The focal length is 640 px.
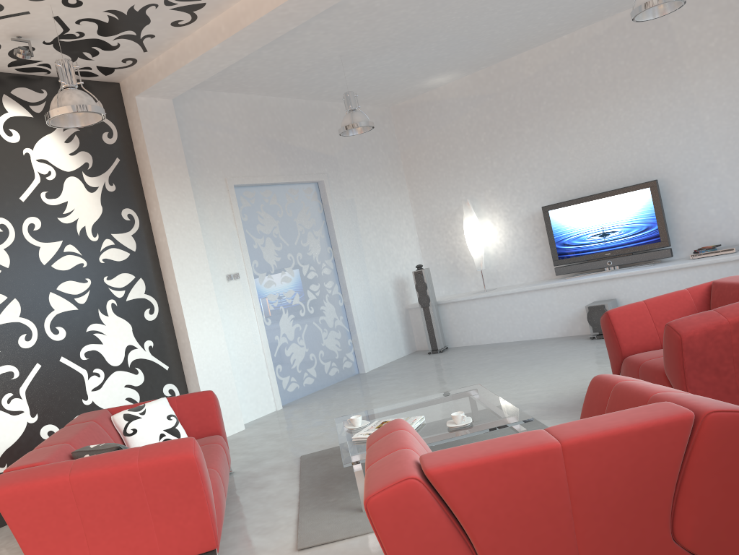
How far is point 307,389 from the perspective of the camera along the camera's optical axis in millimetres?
7403

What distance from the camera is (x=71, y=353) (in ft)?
17.5

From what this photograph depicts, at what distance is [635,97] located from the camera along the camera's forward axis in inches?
286

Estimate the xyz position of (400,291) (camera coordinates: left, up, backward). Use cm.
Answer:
(-43, -20, -888)

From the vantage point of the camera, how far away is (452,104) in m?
8.72

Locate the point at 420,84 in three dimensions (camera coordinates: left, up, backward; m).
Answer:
(-0.67, 2.54, -8.44)

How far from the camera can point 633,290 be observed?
7012 mm

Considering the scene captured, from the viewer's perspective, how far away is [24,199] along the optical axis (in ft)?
17.2

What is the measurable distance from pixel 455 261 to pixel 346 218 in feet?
5.91

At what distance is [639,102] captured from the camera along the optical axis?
7.24 metres

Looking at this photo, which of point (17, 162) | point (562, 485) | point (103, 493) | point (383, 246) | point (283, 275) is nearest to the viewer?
point (562, 485)

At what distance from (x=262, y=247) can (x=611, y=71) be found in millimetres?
4486

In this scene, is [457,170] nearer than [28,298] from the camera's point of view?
No

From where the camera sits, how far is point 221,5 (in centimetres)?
490

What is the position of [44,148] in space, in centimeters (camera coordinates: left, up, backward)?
(275, 109, -541)

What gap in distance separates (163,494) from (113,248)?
3.27m

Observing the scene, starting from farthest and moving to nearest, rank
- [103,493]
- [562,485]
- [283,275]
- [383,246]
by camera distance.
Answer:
[383,246]
[283,275]
[103,493]
[562,485]

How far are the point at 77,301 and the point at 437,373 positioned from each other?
146 inches

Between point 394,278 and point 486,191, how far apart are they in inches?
67.3

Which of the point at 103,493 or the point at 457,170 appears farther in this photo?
the point at 457,170

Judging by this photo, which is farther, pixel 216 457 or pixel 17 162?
pixel 17 162

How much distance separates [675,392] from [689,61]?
19.5 ft

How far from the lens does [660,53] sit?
703 centimetres
